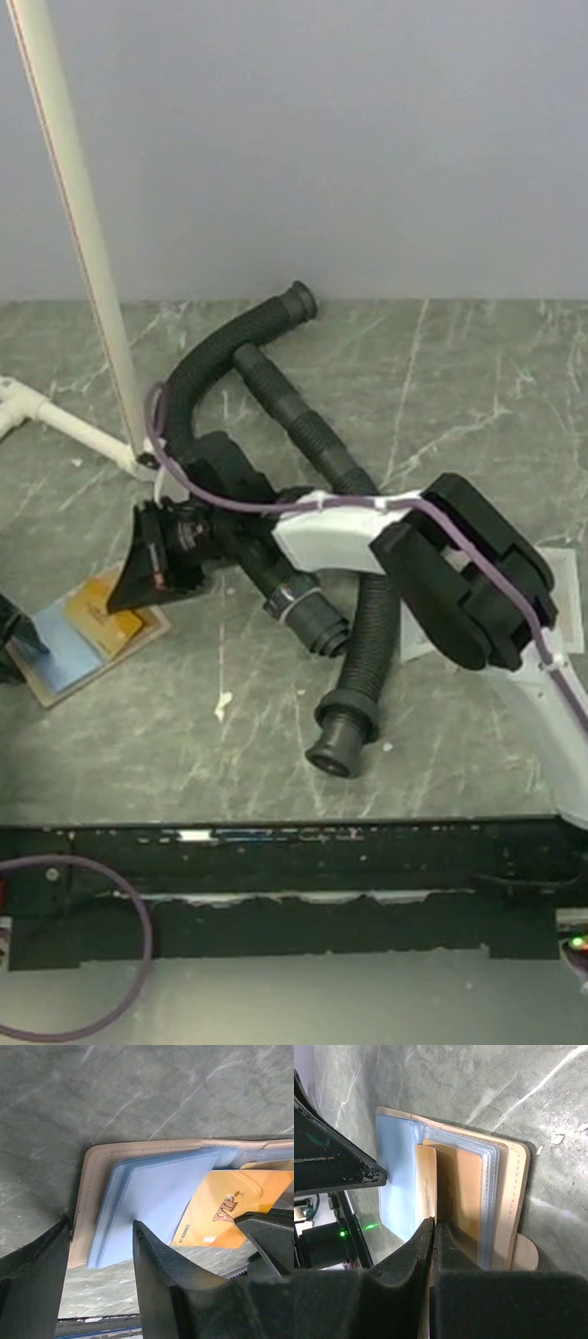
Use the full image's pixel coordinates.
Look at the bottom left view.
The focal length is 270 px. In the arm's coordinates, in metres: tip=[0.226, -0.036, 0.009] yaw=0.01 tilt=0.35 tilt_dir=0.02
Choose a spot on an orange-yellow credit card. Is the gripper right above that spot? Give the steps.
Orange-yellow credit card: at (225, 1206)
Where the gripper would land: (100, 1224)
Gap right in the picture ≈ 0.083 m
Gap up in the picture ≈ -0.011 m, after correcting for the viewing angle (in raw pixels, the point is above the landing spot)
Picture right, in the arm's axes = (cos(yaw), sin(yaw)) = (cos(0.01), sin(0.01)) = (1.000, 0.010)
Picture up, in the arm's axes = (-sin(yaw), cos(yaw)) = (-0.010, 1.000)
Move = gap right × picture right + gap up × picture up = 0.083 × (1.000, 0.010) + (-0.011) × (-0.010, 1.000) = (0.083, -0.010) m
Target = tip + move = (0.226, -0.036) + (0.083, -0.010) = (0.309, -0.046) m
Distance to move = √(0.083² + (-0.010)²) = 0.084 m
Lined up (within 0.02 m)? 0.084 ≥ 0.02, so no
